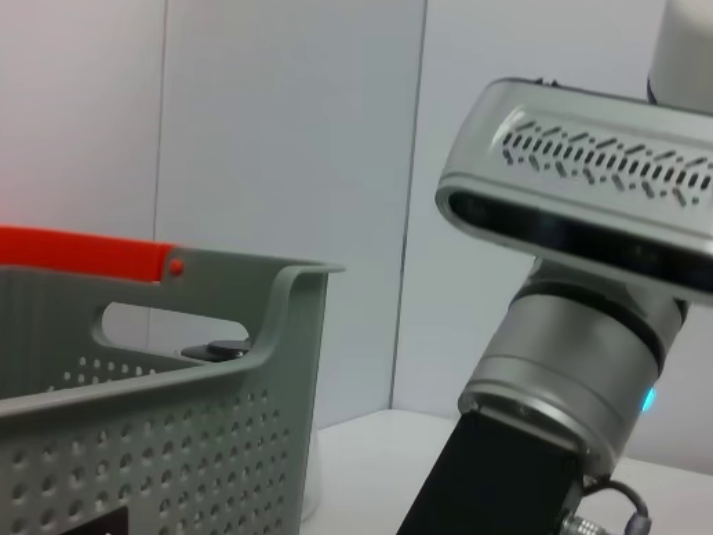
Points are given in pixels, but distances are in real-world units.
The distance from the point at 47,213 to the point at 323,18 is 0.337 m.
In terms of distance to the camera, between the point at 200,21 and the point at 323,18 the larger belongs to the point at 323,18.
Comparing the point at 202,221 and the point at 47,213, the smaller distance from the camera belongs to the point at 47,213.
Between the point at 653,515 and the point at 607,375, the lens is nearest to the point at 607,375.
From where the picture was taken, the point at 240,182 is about 0.696 m away.
